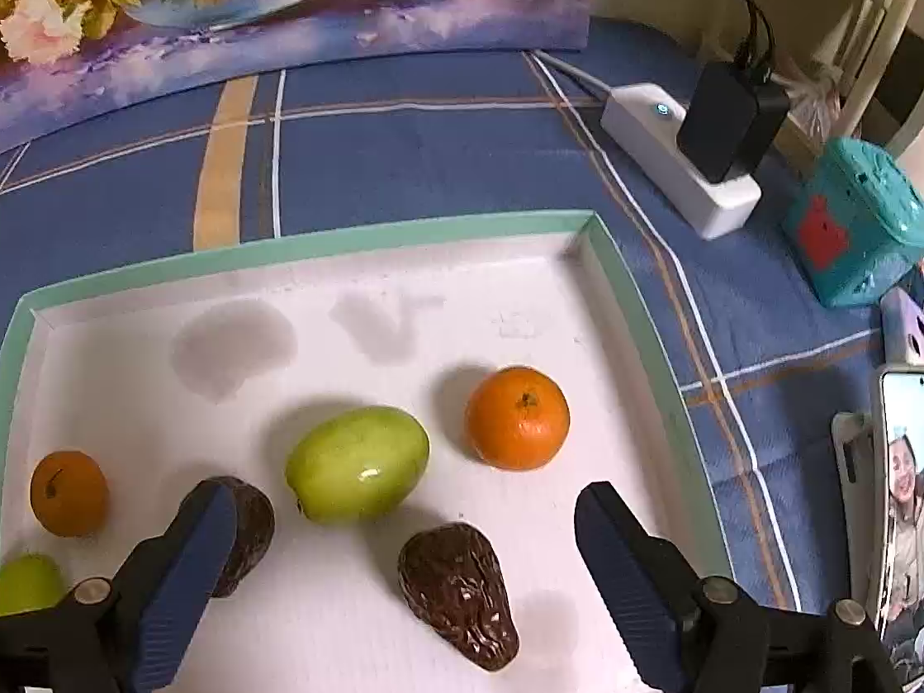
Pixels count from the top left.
Operator: Looking at the picture, what's the actual width of the orange at x=516, y=420 (cm)?
Robot: To fit around the orange at x=516, y=420, the fingers should spread 3.7 centimetres.
Operator: What's the camera depth reading for the wrinkled dark fruit at x=452, y=581 (cm)?
Robot: From where the picture was taken, the wrinkled dark fruit at x=452, y=581 is about 14.6 centimetres away.
